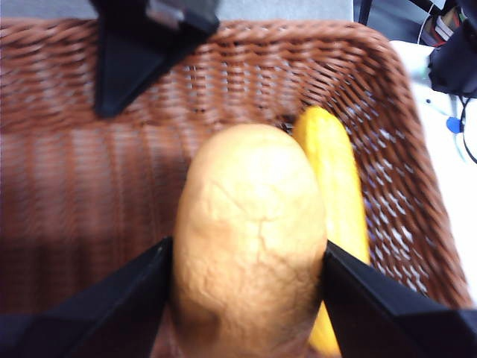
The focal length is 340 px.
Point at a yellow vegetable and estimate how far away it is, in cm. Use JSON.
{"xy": [335, 180], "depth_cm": 19.8}
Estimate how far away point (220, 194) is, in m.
0.100
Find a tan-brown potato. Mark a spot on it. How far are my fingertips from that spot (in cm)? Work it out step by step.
Where the fingertips would meet: at (244, 248), depth: about 13.3 cm
Tan-brown potato: at (250, 239), depth: about 9.8 cm
Forward = object depth - fingertip depth = 9.8 - 13.3 = -3.5 cm
Right of the fingertips: about 0.2 cm
Down from the fingertips: about -1.0 cm
Distance = sqrt(forward^2 + right^2 + down^2) = sqrt((-3.5)^2 + 0.2^2 + (-1.0)^2) = 3.6 cm
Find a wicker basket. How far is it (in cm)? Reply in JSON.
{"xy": [75, 187], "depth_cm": 20.9}
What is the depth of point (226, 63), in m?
0.210
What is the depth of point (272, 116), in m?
0.256
